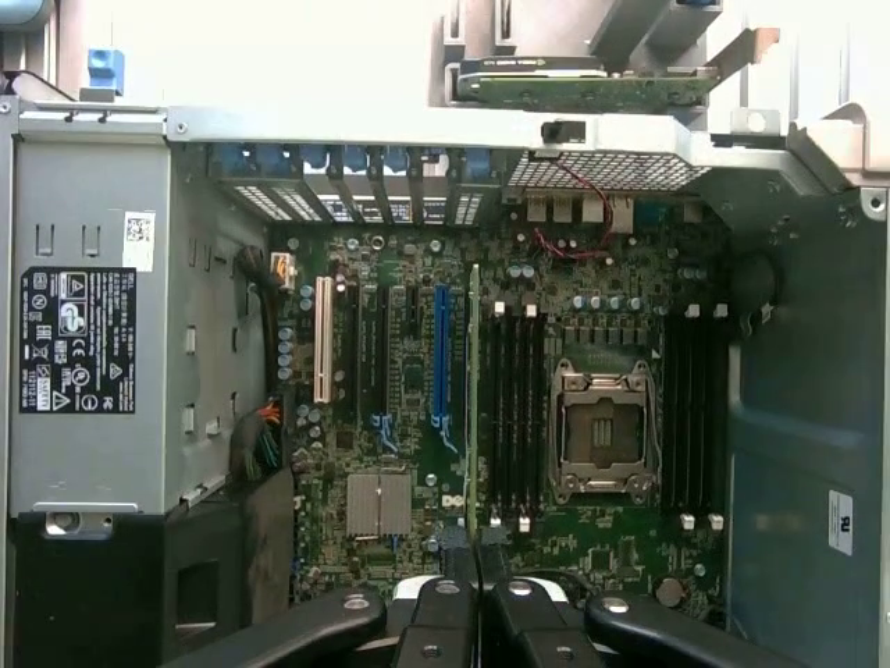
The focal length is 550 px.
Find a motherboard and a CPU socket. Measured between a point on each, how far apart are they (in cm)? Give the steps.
Motherboard: pixel (508, 376), depth ≈ 38.6 cm
CPU socket: pixel (601, 427), depth ≈ 38.8 cm
Gap across the image ≈ 7.6 cm
Depth gap = 38.8 − 38.6 = 0.2 cm
Total distance = √(gap across the image² + depth gap²) = √(7.6² + 0.2²) = 7.6 cm
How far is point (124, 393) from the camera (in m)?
0.24
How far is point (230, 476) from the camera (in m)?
0.31
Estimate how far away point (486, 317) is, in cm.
38.7
